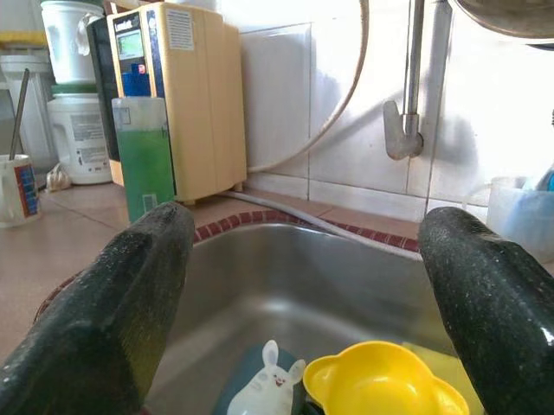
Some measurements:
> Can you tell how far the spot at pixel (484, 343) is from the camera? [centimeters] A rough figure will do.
The spot at pixel (484, 343) has a depth from the camera of 7 centimeters.
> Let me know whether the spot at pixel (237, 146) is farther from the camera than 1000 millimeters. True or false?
False
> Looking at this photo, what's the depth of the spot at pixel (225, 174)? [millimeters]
In this image, the depth of the spot at pixel (225, 174) is roughly 579 millimeters.
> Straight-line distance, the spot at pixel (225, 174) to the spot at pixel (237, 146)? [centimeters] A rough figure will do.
The real-world distance between the spot at pixel (225, 174) and the spot at pixel (237, 146) is approximately 6 centimeters.
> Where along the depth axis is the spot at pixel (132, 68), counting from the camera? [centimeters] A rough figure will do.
The spot at pixel (132, 68) sits 41 centimeters from the camera.
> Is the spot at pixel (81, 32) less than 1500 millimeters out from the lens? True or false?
True
